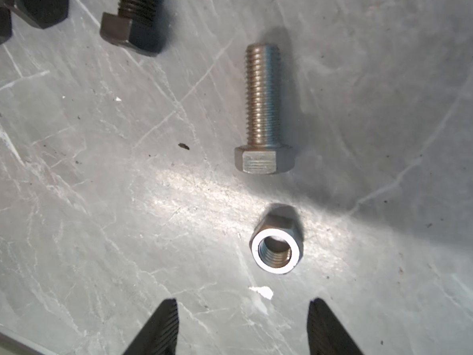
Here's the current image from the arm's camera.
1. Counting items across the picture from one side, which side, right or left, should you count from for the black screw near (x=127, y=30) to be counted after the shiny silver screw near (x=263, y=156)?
Right.
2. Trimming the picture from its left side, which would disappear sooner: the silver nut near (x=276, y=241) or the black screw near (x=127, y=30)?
The black screw.
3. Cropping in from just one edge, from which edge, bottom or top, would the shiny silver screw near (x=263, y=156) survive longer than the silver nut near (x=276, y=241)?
Bottom.
